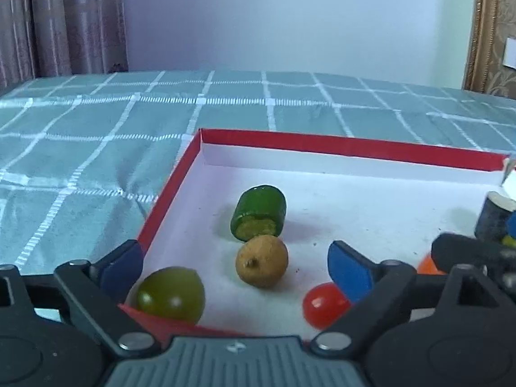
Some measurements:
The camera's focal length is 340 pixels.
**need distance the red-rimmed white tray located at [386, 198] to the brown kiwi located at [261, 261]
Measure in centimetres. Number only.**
14.2

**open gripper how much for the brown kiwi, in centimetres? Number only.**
2.8

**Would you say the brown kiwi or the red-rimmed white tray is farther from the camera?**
red-rimmed white tray

